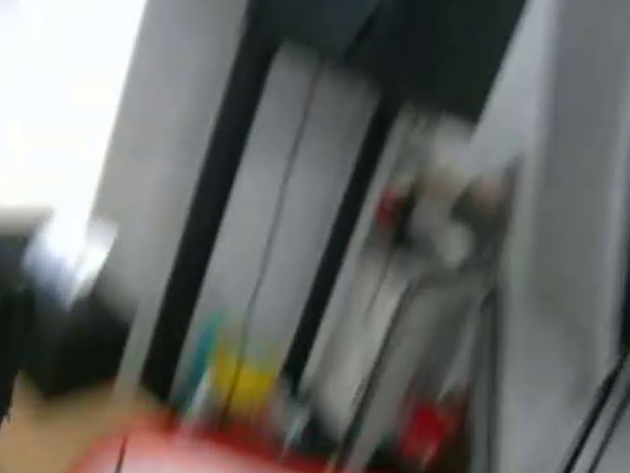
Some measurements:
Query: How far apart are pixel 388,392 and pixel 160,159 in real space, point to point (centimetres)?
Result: It comes to 139.1 cm.
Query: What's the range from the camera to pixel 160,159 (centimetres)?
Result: That's 96.1 cm.
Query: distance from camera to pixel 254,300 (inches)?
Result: Close to 49.2 in.
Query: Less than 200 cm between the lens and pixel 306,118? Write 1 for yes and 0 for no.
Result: 1
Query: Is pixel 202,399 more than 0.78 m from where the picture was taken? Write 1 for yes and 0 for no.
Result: 1
